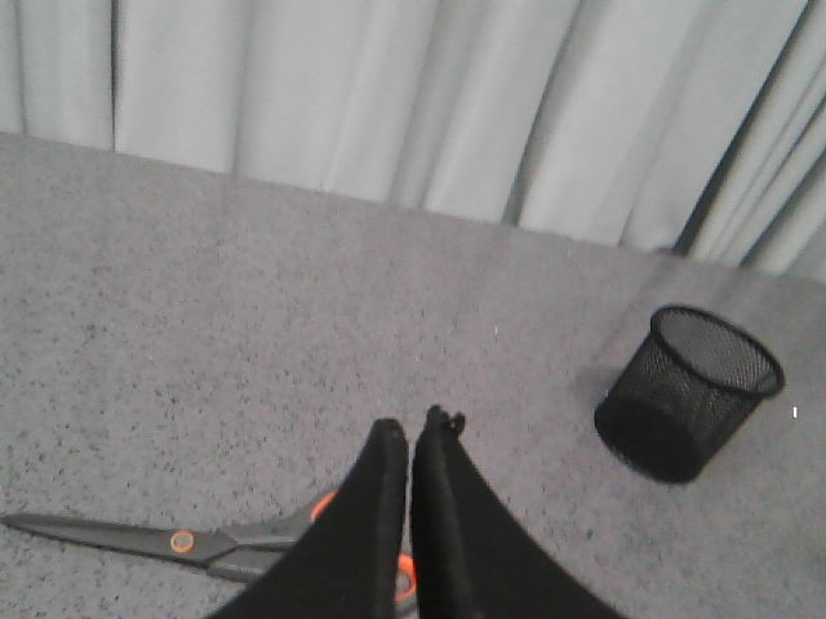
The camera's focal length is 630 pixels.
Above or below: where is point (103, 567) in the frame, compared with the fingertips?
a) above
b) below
b

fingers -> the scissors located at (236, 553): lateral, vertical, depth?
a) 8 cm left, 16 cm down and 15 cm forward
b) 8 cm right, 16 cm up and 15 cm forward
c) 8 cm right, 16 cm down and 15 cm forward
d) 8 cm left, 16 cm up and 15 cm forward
a

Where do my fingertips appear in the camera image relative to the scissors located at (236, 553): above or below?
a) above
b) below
a

